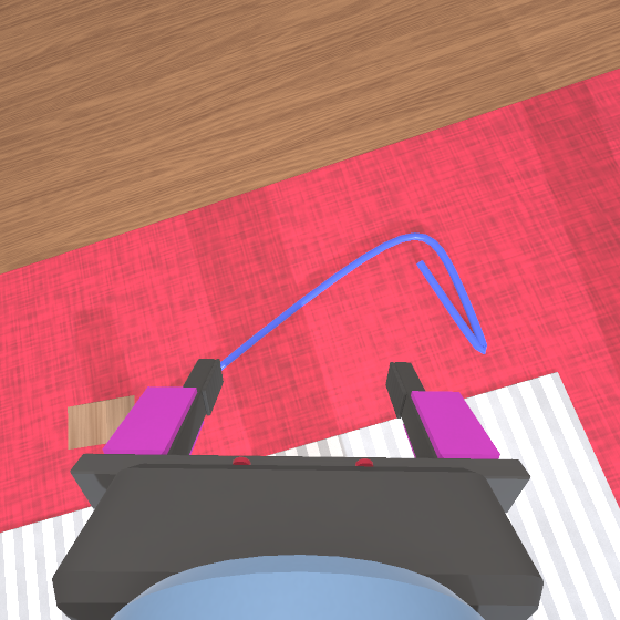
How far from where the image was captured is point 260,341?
0.826 feet

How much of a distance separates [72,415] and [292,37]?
158.5 cm

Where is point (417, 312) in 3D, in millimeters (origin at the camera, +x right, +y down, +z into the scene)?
(97, 2, 246)

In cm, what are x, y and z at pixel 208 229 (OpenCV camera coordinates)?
(-10.2, -8.0, 27.5)

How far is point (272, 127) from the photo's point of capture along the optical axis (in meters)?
1.11

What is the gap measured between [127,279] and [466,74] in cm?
145.1

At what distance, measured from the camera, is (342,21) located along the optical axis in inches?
46.15

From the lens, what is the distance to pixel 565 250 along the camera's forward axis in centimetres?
24.5

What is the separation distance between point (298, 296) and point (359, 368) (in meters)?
0.09

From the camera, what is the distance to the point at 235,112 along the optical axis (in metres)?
1.13

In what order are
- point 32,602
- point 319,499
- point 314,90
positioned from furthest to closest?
point 314,90
point 32,602
point 319,499

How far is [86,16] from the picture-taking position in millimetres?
1288

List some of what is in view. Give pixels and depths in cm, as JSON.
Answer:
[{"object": "block", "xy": [96, 421], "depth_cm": 21.8}]

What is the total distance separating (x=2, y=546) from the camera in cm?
23.7

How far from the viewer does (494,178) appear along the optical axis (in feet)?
0.86

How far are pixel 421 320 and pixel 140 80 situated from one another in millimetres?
1629

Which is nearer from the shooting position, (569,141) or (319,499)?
(319,499)
